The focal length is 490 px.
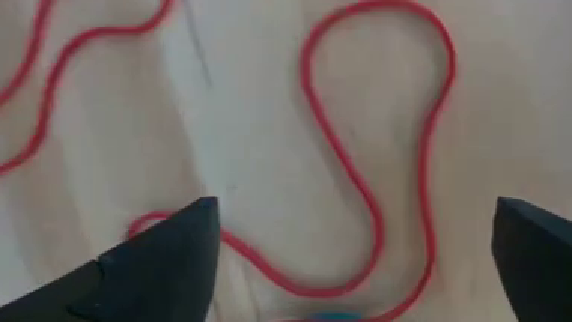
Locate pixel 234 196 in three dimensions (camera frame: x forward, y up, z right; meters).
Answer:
(0.141, -0.010, -0.014)

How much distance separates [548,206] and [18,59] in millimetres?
163

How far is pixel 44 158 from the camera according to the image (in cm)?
16.3

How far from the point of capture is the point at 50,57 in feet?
0.52

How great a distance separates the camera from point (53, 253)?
0.16 metres

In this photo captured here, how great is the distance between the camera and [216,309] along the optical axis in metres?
0.15

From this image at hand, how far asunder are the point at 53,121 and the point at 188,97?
0.05m

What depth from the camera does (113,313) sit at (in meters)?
0.06

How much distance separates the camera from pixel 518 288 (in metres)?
0.10

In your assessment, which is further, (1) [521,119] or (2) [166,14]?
(2) [166,14]

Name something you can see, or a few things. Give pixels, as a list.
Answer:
- long red band (425, 172)

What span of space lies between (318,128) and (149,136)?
0.05 metres

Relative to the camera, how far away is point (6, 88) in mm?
166

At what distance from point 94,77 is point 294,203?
7.4 cm

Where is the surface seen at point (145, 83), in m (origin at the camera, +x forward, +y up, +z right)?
(0.148, 0.023, -0.041)

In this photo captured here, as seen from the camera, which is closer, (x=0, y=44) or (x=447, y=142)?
(x=447, y=142)

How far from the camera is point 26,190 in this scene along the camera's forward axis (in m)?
0.17
